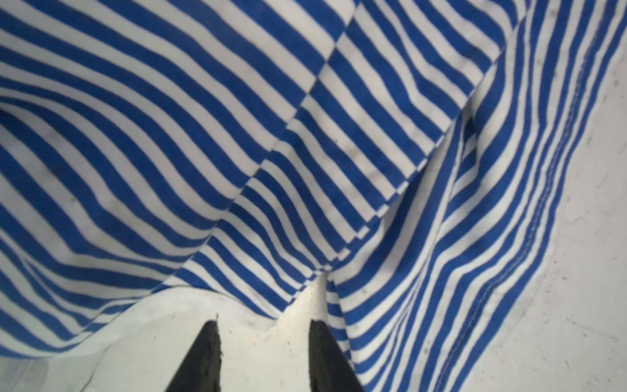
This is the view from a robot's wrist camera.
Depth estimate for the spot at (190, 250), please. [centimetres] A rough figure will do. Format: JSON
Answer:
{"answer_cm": 11}
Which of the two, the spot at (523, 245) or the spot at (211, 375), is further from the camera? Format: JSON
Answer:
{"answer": "spot at (523, 245)"}
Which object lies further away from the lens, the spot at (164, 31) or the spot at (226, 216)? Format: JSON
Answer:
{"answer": "spot at (226, 216)"}
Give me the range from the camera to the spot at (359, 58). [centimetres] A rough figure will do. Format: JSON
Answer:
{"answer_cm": 11}
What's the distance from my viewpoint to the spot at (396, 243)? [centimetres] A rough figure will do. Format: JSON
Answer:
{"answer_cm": 14}
